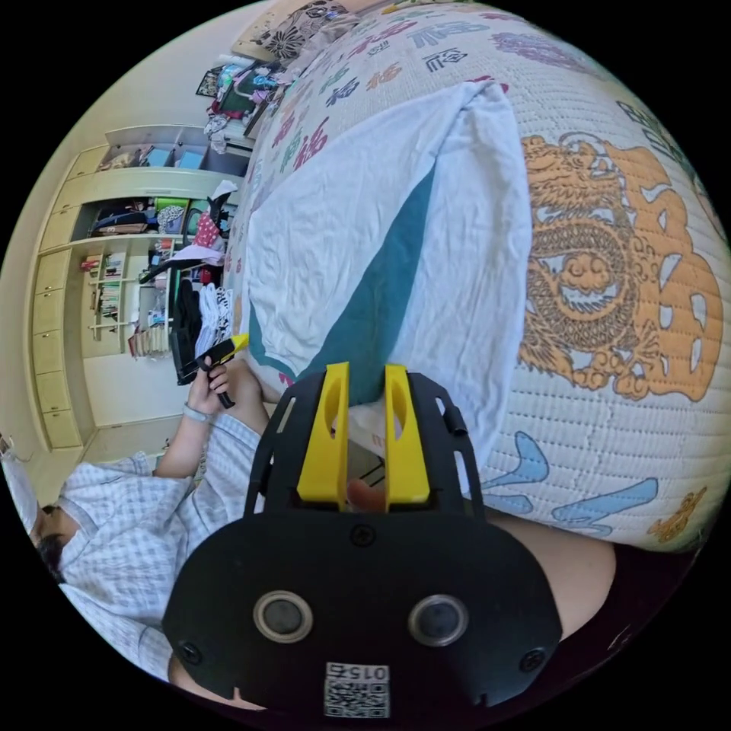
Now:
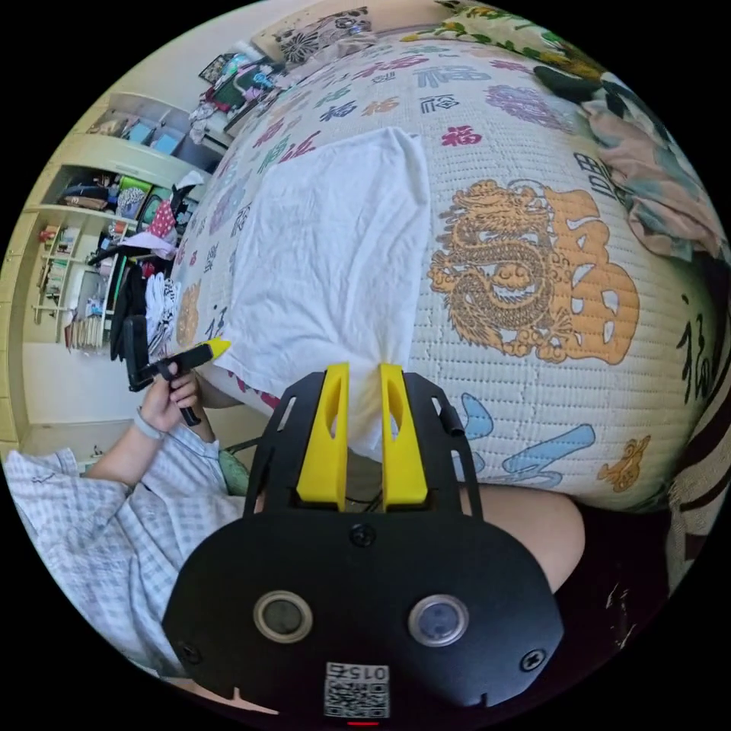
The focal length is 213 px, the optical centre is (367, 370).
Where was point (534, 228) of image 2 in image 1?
[606, 199]
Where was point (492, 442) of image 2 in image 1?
[544, 489]
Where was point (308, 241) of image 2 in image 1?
[335, 241]
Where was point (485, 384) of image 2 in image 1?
[546, 422]
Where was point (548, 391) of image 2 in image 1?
[620, 436]
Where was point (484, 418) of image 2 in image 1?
[539, 462]
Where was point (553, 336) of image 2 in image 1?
[636, 362]
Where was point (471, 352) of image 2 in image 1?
[532, 381]
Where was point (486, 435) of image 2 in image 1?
[539, 481]
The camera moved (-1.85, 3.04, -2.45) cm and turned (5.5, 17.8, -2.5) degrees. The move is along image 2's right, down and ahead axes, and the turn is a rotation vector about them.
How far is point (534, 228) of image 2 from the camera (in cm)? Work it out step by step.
Match in image 1: (606, 199)
Lens distortion: too large to triangulate
Estimated depth: about 10.7 cm
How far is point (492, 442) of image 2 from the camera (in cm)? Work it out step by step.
Match in image 1: (544, 489)
Lens distortion: too large to triangulate
Estimated depth: about 12.8 cm
